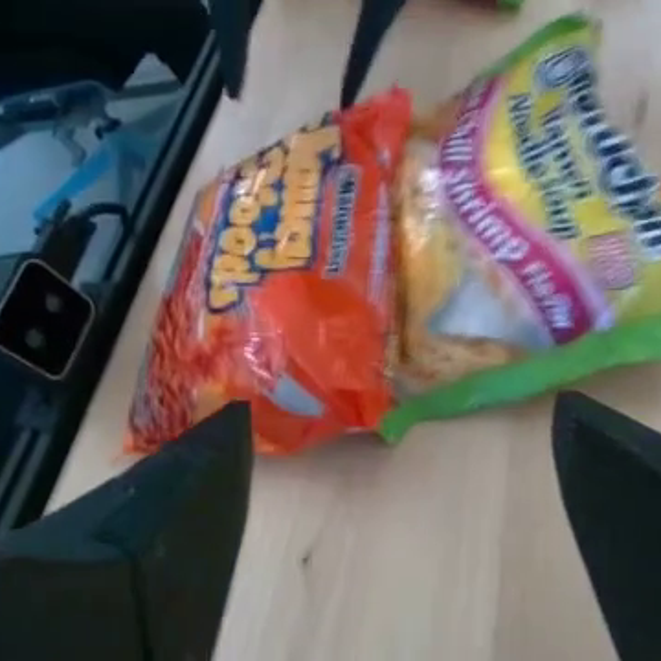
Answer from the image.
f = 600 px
* **TCP approach distance the red-orange noodle packet at <276, 276> (centimetres):** 10.9
* **the red-orange noodle packet at <276, 276> horizontal side vs hand:** left
* **the green-pink packet at <542, 241> horizontal offset from tool tip (centimetres; positive means right):** 5.3
* **the green-pink packet at <542, 241> forward offset from the jaw tips along the approach axis (centimetres):** 8.7
